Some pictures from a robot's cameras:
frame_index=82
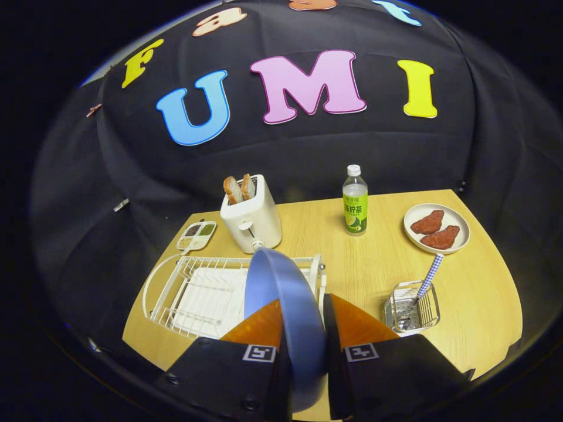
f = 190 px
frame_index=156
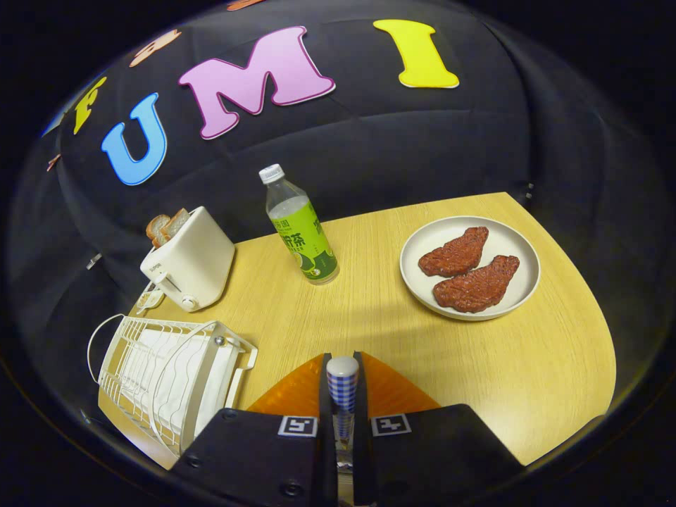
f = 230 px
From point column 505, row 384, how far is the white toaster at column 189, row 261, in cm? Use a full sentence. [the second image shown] From point column 505, row 384 to the white toaster at column 189, row 261 it is 49.5 cm.
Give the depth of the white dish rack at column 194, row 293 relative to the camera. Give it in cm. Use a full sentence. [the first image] Along the camera's viewing axis, the white dish rack at column 194, row 293 is 45.8 cm out.
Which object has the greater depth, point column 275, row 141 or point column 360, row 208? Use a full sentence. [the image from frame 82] Of point column 275, row 141 and point column 360, row 208, the one sitting further away is point column 275, row 141.
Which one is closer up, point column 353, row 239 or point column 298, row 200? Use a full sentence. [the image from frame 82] When point column 353, row 239 and point column 298, row 200 are compared by distance to the camera, the closer is point column 353, row 239.
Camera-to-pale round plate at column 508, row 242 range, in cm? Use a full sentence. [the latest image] The distance between the lens and the pale round plate at column 508, row 242 is 27.3 cm.
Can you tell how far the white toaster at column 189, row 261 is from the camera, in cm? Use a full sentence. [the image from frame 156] The white toaster at column 189, row 261 lies at roughly 35.1 cm from the camera.
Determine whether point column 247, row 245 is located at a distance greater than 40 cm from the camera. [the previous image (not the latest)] yep
